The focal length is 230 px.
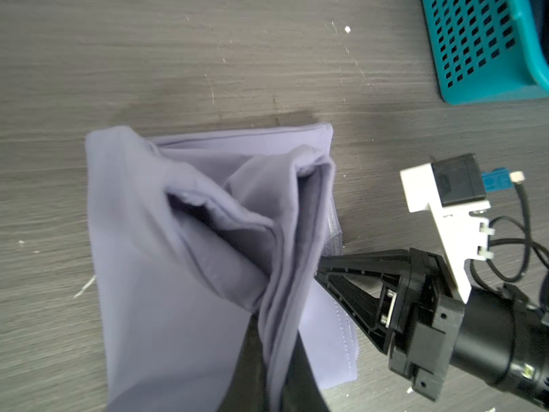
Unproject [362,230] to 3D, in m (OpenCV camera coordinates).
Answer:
(0.096, 0.025, 0.257)

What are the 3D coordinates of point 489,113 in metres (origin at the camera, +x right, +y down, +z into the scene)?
(0.296, -0.119, 0.319)

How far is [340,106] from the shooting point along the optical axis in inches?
10.15

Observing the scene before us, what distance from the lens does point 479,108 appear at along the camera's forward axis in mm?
315

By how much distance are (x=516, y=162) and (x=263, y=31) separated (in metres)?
0.380

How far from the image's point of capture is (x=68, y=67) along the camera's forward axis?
189mm

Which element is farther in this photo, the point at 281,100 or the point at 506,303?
the point at 281,100

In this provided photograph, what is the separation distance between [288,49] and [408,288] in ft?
0.789

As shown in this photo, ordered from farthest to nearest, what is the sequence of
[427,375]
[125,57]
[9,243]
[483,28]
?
[483,28] → [125,57] → [9,243] → [427,375]

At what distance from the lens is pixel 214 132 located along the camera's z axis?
0.215m

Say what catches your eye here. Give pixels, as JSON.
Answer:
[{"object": "lavender cloth", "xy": [164, 285]}]

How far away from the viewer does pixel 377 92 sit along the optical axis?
0.272 metres

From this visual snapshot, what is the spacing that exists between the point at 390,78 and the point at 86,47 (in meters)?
0.318

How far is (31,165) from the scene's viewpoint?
0.179m

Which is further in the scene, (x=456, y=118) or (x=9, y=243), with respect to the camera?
(x=456, y=118)

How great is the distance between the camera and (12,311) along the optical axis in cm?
17.3

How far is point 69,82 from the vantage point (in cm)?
18.8

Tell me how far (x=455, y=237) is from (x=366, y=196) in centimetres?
10.6
